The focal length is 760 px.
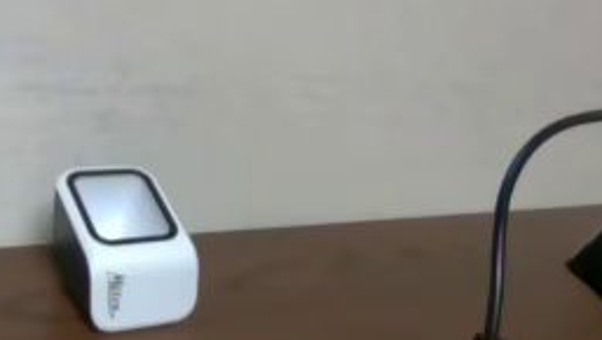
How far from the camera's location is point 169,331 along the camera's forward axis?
1.857ft

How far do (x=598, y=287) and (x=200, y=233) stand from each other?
49.7 centimetres

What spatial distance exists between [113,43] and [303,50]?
0.190m

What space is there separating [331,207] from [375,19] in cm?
19.7

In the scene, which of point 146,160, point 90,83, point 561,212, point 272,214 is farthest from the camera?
point 561,212

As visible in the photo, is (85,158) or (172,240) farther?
(85,158)

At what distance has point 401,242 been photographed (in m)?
0.831

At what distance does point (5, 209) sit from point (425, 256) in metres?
0.423

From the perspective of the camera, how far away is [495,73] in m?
0.898

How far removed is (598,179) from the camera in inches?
42.63

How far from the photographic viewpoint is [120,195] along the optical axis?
1.941ft

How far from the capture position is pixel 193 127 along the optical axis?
0.708 meters

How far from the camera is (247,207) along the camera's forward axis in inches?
30.44

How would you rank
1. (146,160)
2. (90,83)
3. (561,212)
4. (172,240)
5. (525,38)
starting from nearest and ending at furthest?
(172,240) < (90,83) < (146,160) < (525,38) < (561,212)

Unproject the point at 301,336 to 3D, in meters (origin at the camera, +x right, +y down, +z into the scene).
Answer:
(-0.001, 0.132, 0.599)

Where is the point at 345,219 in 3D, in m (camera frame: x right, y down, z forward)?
(0.046, 0.056, 0.851)

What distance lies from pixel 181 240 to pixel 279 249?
0.189 meters

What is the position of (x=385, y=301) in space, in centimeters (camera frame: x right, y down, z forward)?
(7.4, 11.8, 68.8)

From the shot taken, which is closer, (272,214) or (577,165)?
(272,214)

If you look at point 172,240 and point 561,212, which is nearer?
point 172,240

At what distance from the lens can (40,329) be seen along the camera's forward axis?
1.747ft

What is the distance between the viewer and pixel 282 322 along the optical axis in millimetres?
618

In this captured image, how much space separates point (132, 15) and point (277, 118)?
7.16 inches
